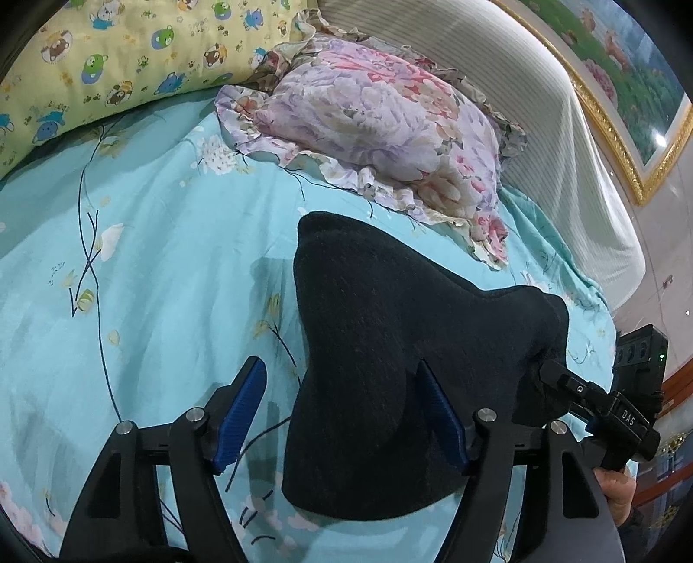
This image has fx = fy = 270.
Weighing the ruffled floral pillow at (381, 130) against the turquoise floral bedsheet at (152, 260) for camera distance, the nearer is the turquoise floral bedsheet.
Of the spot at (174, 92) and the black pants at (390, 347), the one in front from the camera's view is the black pants at (390, 347).
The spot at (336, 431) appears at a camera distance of 95 mm.
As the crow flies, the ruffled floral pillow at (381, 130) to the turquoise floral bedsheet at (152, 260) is 276 mm.
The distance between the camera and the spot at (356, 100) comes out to 260 mm.
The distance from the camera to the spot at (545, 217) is 453 mm.
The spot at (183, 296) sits 142 mm from the camera.
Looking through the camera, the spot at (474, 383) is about 128 mm away.
